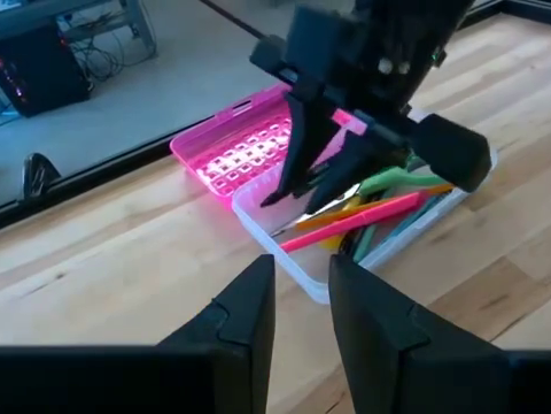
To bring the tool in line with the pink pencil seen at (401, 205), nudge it right.
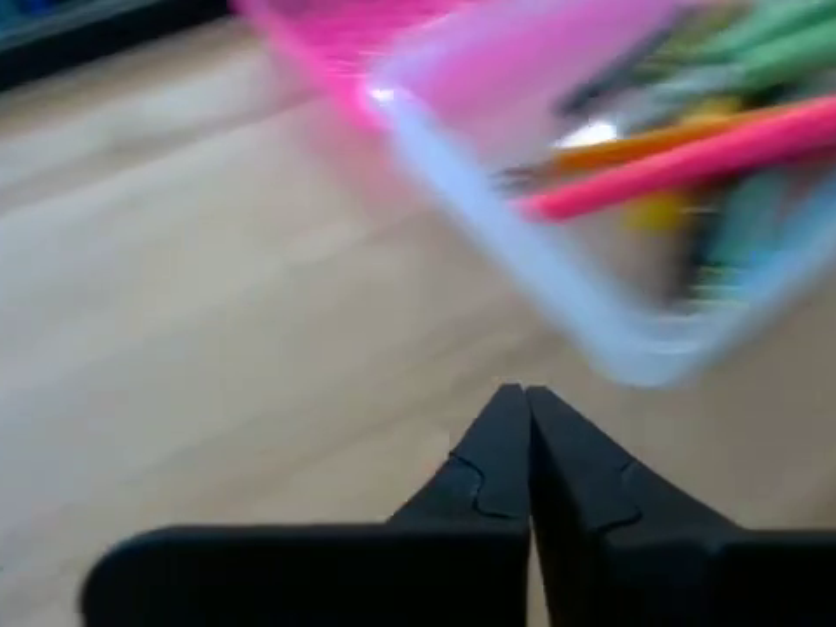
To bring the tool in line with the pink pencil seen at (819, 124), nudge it right.
